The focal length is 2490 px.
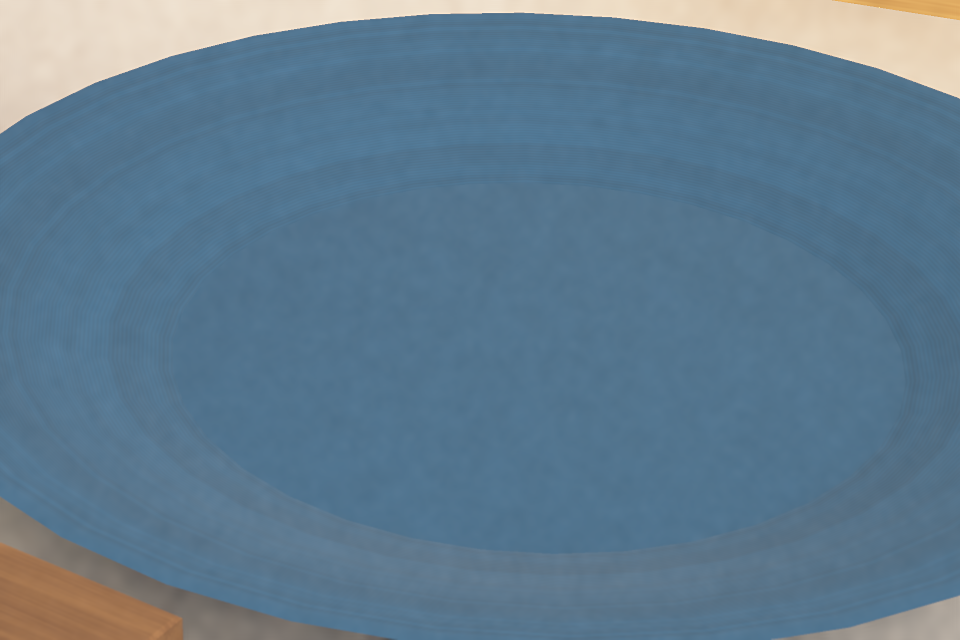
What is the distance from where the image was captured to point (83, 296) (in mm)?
473

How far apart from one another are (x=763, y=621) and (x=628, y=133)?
19.3cm

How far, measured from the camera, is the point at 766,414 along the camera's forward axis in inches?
17.86

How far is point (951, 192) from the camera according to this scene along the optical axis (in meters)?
0.511

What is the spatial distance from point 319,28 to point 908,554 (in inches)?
8.62

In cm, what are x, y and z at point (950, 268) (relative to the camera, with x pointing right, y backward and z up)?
(9.3, -49.3, 1.0)

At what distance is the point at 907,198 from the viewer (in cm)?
51.4

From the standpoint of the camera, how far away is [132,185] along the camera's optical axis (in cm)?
50.8

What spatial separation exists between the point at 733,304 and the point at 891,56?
5.64 inches

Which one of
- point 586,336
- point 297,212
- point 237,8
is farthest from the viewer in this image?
point 237,8

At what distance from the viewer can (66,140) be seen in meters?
0.511

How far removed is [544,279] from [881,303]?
0.218ft

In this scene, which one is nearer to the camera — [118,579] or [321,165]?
[118,579]

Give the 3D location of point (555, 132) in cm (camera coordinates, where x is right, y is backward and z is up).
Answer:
(1.6, -54.4, 4.1)

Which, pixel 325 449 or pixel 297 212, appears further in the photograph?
pixel 297 212

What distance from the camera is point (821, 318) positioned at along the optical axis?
1.592 feet

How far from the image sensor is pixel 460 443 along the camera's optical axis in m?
0.442
